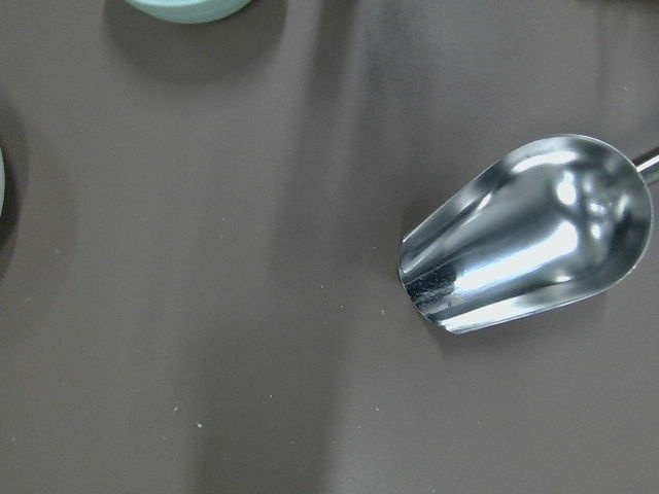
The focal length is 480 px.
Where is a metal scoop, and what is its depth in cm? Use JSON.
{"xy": [550, 226], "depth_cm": 29.1}
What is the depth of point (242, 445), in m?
0.313
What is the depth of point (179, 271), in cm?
32.7
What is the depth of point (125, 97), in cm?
34.2
